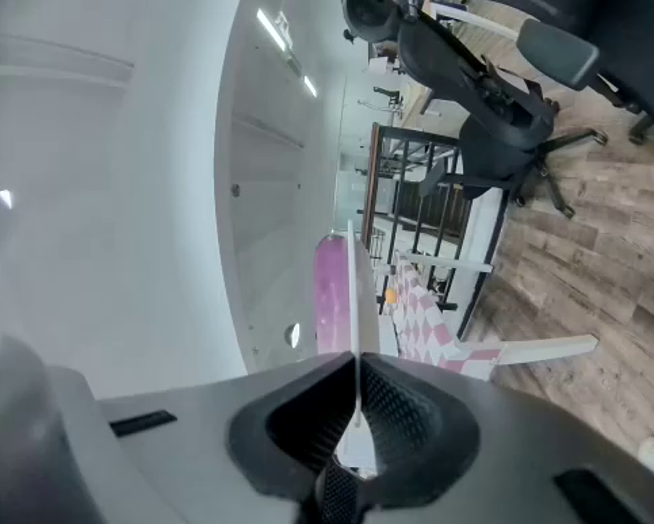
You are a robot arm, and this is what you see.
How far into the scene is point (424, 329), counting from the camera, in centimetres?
about 60.0 cm
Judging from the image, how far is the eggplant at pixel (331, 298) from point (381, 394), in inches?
about 3.3 in
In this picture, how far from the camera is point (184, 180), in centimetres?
about 148.5 cm
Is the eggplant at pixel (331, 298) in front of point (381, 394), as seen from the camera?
nope
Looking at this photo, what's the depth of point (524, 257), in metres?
about 0.862 m
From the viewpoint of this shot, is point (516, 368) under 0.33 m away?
nope
